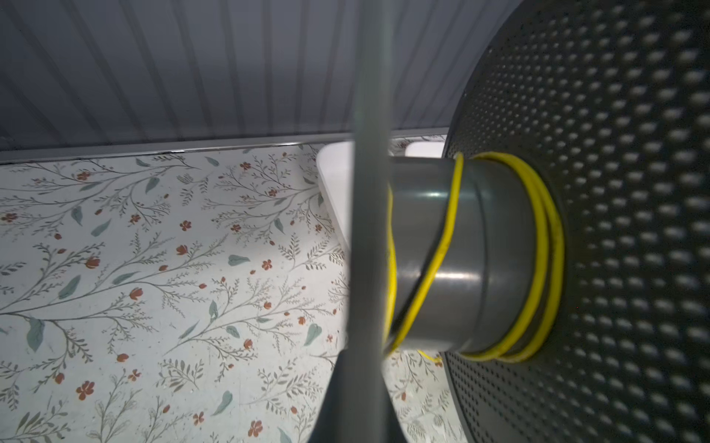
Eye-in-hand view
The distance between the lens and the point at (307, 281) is 41cm.
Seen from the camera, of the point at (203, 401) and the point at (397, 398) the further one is the point at (397, 398).
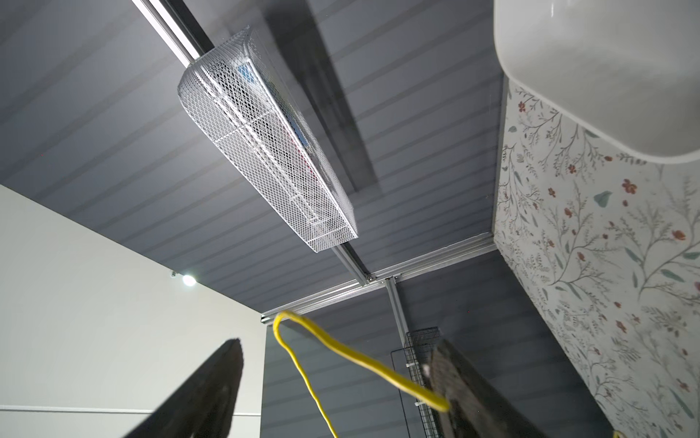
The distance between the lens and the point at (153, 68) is 38cm.
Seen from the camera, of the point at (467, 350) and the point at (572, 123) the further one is the point at (467, 350).
